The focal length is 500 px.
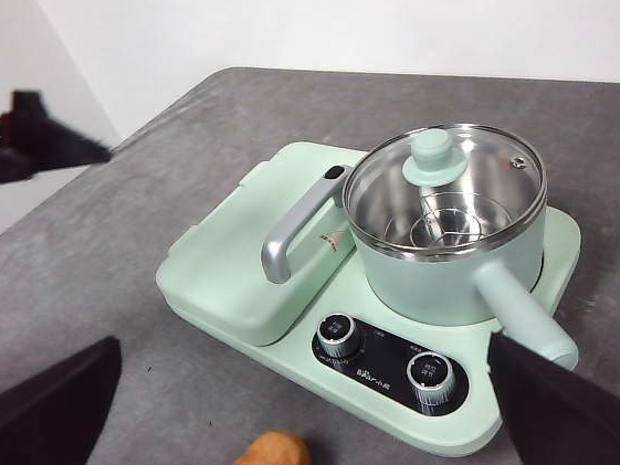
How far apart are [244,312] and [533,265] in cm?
24.1

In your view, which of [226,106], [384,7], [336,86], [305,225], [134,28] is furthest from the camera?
[134,28]

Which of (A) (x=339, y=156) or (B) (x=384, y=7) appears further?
(B) (x=384, y=7)

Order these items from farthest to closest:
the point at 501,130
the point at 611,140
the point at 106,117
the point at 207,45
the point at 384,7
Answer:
the point at 106,117, the point at 207,45, the point at 384,7, the point at 611,140, the point at 501,130

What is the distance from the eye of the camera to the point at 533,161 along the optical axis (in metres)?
0.386

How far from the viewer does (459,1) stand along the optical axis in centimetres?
72.4

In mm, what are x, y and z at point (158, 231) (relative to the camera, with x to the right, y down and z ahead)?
(-219, -2, 720)

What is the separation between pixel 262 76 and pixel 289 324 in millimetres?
701

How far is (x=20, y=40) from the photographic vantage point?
4.343ft

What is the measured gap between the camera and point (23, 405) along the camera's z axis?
0.088m

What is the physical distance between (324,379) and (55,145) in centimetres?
26.1

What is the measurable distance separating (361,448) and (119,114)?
1.409 meters

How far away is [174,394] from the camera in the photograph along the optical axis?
0.504 m

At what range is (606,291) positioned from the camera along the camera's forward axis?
45.2 centimetres

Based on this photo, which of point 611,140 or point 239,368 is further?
point 611,140

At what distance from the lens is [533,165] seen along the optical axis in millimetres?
386

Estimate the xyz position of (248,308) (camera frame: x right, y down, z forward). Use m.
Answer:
(-0.055, 0.068, 0.443)

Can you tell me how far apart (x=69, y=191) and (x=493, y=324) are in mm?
766

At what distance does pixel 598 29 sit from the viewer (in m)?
0.643

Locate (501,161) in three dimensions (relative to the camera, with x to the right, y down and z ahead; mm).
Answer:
(154, -57, 405)

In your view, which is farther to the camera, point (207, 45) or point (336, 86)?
point (207, 45)

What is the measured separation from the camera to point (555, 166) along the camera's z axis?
1.921 feet

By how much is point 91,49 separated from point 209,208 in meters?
0.959
